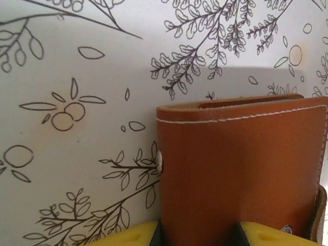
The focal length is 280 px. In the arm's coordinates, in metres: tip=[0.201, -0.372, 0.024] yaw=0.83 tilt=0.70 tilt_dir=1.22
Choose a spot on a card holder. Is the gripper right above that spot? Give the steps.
Card holder: pixel (243, 167)
Spot straight below the gripper: (199, 235)
Gap right in the image ≈ 0.010 m
Gap up in the image ≈ 0.024 m
Image right, in the arm's axes = (cos(yaw), sin(yaw)) = (cos(0.83), sin(0.83)) = (0.675, 0.738)
Image up, in the arm's axes = (-sin(yaw), cos(yaw)) = (-0.738, 0.675)
Move = gap right * image right + gap up * image up = 0.010 * (0.675, 0.738) + 0.024 * (-0.738, 0.675) = (-0.011, 0.024) m
New position = tip + move = (0.201, -0.372) + (-0.011, 0.024) = (0.190, -0.348) m
Distance to move = sqrt((-0.011)^2 + 0.024^2) = 0.026 m
Lined up (within 0.02 m)? 0.026 >= 0.02, so no
